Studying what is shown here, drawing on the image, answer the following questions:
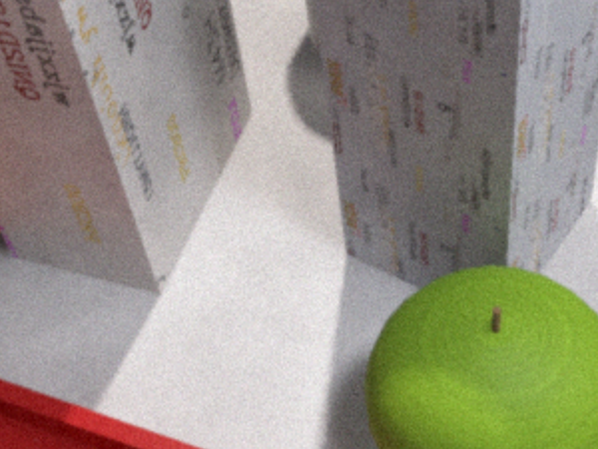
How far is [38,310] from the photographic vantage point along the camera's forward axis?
468 mm

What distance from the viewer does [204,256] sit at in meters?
0.47

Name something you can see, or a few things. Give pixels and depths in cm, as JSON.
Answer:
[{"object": "box", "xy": [70, 32], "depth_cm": 35.9}]

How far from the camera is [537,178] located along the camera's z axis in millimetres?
398

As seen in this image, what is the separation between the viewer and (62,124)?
15.65 inches
